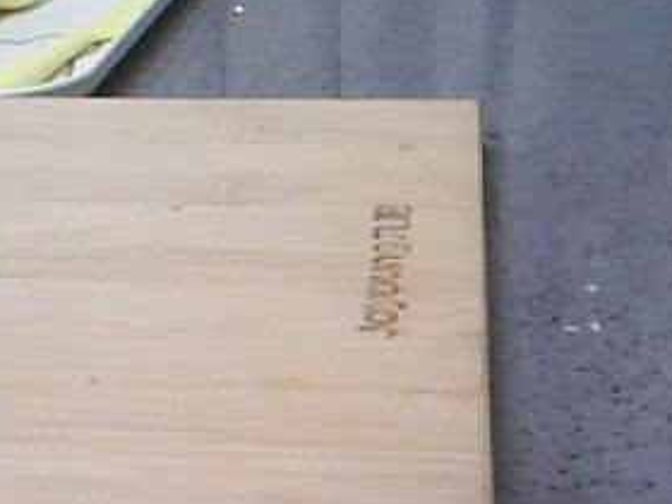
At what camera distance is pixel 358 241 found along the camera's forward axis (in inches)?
12.00

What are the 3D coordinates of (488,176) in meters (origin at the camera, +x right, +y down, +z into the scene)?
(0.049, -0.024, 0.385)

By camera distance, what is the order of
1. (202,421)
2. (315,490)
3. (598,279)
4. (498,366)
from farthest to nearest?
(598,279), (498,366), (202,421), (315,490)

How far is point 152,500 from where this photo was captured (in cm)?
21.1

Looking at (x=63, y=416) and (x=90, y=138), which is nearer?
(x=63, y=416)

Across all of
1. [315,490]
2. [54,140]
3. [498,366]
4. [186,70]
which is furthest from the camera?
[186,70]

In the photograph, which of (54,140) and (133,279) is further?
(54,140)

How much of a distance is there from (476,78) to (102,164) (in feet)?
0.58

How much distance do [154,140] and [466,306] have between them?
140 mm

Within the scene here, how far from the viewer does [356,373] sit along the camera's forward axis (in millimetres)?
248

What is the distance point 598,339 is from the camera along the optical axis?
0.949ft

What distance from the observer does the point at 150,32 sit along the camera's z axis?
0.54m

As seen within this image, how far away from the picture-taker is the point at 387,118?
38.4cm

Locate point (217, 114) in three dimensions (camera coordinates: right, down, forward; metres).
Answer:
(-0.039, -0.045, 0.390)

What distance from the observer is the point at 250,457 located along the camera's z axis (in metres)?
0.22

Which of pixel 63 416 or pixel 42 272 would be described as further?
pixel 42 272

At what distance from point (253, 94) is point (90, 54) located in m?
0.08

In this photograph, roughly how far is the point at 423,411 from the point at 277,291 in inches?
2.40

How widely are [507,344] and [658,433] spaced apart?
0.154 ft

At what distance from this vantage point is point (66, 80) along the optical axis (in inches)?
16.96

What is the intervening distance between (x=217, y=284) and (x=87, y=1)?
1.069 feet

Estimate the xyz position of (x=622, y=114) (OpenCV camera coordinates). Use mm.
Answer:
(103, -49, 432)

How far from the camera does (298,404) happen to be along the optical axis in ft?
0.78
